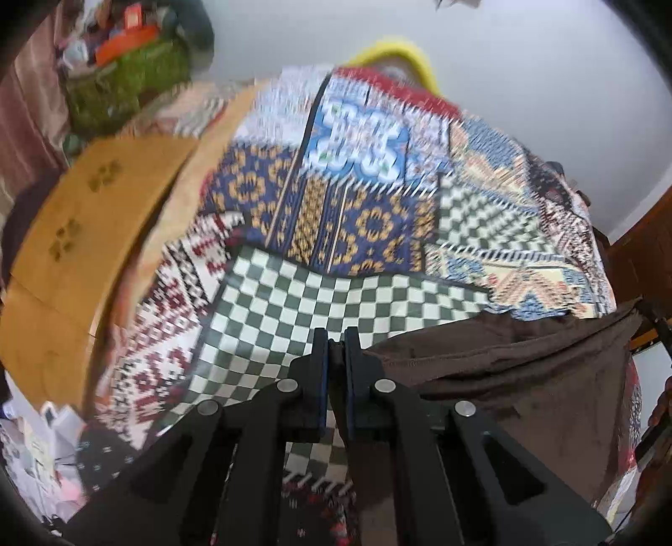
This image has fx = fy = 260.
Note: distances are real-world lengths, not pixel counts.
The segment joining the point at (334, 313) and the point at (269, 270) has a length of 2.9 inches.
Of the point at (462, 201) and the point at (288, 342), the more remote from the camera is the point at (462, 201).
The depth of the point at (195, 186) is 10.5 inches.
Between the point at (269, 270) and the point at (246, 59), the more distant from the lens is the point at (246, 59).
Of the point at (167, 200) and the point at (334, 313), the one nearer the lens is the point at (334, 313).
